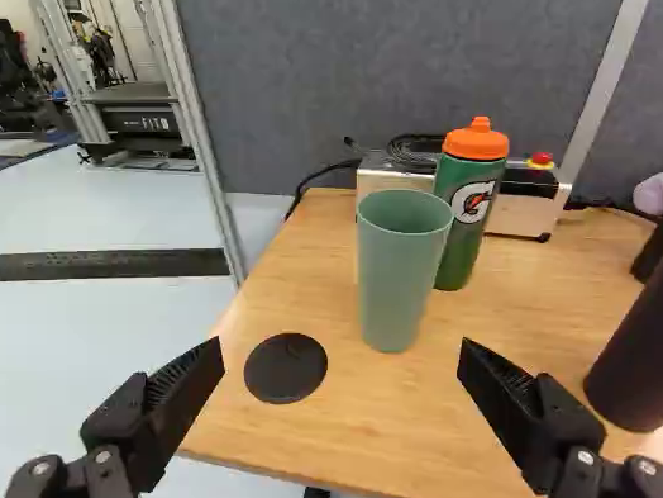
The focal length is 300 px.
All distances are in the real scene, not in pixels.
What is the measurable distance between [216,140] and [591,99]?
814mm

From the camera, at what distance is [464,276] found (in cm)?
41.6

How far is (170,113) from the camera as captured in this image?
2.684 meters

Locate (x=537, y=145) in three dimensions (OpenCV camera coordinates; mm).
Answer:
(433, -217, 639)

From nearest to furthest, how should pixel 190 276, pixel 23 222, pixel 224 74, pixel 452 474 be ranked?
pixel 452 474 → pixel 224 74 → pixel 190 276 → pixel 23 222

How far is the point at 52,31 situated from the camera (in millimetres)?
2444

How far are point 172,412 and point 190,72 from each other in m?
0.787

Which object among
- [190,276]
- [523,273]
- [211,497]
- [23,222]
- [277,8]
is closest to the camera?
[523,273]

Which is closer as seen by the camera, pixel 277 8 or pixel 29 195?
pixel 277 8

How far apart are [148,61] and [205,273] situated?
6.256 metres

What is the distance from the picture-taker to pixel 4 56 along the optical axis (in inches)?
162.22

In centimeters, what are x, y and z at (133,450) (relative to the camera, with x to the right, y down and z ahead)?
(-7.2, 7.3, 10.5)

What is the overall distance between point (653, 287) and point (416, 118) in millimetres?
550

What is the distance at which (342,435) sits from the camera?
0.266 m

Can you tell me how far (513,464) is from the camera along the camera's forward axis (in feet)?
0.777

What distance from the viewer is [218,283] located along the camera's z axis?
154.4 cm

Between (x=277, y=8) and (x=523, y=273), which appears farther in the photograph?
(x=277, y=8)

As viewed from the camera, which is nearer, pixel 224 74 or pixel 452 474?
pixel 452 474

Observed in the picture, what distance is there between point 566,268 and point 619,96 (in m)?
0.373

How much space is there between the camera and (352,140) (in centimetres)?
68.2

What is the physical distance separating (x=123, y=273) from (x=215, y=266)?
0.485 meters

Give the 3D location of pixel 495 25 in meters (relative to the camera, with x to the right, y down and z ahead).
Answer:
(0.292, -0.396, 0.558)

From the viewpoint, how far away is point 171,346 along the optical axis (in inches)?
47.91
